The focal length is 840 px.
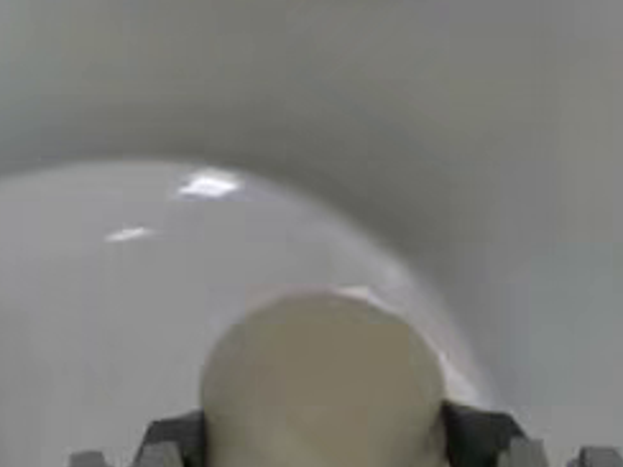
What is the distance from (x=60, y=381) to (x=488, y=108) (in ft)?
0.73

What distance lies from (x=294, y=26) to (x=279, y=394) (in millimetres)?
194

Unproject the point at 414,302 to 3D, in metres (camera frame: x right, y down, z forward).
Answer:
(0.042, 0.028, 0.344)

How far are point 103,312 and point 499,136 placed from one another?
0.639ft

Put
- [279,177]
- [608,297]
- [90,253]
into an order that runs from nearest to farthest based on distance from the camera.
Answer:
[90,253] < [279,177] < [608,297]

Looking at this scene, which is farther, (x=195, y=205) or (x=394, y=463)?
(x=195, y=205)

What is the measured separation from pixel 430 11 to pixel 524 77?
55 mm

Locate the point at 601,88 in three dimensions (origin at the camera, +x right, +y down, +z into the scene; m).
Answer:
(0.139, -0.070, 0.408)

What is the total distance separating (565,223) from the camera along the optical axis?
399 mm

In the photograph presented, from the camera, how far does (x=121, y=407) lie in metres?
0.33

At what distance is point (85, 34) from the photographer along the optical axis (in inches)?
13.22

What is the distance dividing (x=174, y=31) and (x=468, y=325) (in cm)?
18.1

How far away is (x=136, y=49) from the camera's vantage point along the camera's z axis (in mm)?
342

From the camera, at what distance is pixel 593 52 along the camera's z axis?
1.338 feet

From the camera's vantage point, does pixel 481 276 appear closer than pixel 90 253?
No

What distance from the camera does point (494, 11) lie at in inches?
15.47

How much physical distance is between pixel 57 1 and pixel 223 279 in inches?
5.08

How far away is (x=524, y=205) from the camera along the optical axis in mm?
393

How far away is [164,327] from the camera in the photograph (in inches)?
13.08

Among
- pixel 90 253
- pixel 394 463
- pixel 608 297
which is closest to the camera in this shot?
pixel 394 463

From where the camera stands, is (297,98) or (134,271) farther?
(297,98)

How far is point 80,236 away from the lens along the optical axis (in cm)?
31.1

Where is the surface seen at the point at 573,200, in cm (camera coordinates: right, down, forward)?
(12.3, -1.6, 40.1)
